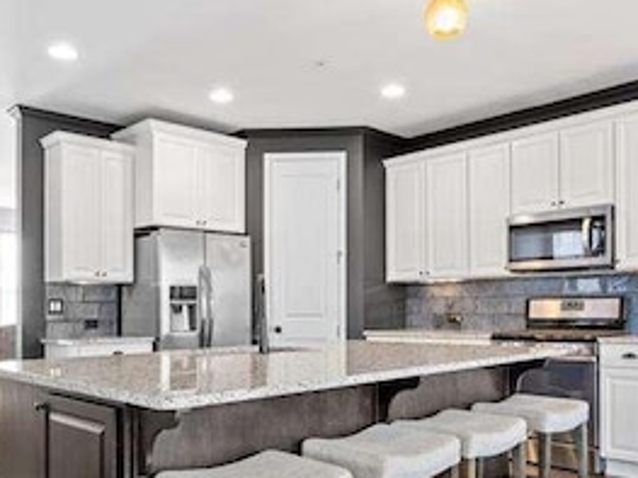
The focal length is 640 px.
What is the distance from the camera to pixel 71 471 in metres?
1.91

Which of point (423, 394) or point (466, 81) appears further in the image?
point (466, 81)

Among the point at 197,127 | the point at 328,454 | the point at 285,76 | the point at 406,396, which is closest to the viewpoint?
the point at 328,454

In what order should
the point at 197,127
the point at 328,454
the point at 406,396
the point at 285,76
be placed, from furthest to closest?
1. the point at 197,127
2. the point at 285,76
3. the point at 406,396
4. the point at 328,454

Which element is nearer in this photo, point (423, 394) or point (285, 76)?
point (423, 394)

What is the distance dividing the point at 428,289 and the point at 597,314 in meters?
1.60

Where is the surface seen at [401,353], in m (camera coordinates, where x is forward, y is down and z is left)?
(2.79, 0.52, -0.36)

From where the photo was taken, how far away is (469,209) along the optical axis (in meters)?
5.23

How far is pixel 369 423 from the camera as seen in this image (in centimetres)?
247

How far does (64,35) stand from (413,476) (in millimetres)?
3051

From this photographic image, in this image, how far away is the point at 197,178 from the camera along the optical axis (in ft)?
17.2

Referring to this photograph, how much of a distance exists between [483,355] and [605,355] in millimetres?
1776

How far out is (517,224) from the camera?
490 centimetres

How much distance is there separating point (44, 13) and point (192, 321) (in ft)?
8.00

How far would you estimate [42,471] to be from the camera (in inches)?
81.3

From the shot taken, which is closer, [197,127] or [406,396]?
[406,396]

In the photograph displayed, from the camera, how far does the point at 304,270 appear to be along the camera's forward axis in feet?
17.9

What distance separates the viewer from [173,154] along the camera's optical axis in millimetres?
5104

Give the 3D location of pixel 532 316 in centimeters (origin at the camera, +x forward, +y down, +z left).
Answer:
(495, 63, -165)

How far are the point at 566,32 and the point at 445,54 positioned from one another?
0.69m

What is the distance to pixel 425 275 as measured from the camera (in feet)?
17.9

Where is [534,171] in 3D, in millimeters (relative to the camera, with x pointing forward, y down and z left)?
(4871, -469, -1590)

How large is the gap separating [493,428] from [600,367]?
194 centimetres
